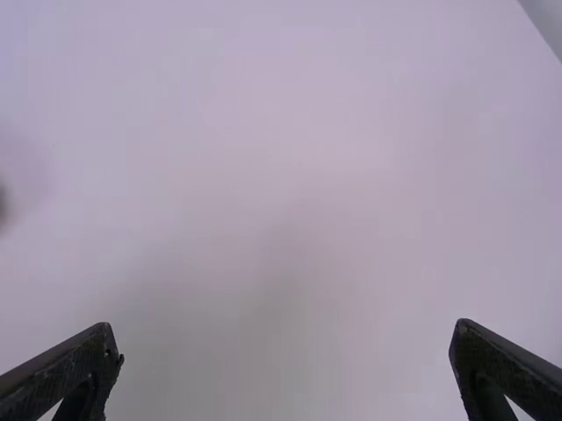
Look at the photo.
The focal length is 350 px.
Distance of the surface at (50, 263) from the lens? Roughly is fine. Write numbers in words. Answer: sixteen centimetres
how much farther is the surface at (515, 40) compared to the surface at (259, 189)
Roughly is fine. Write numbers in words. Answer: ten centimetres
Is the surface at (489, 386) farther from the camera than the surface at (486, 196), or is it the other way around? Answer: the surface at (486, 196)
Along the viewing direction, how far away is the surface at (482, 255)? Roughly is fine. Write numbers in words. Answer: twenty-five centimetres
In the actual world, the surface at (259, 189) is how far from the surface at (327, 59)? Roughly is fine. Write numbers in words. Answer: ten centimetres
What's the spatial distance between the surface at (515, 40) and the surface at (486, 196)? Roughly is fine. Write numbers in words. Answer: fifteen centimetres
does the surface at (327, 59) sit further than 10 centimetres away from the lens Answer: yes
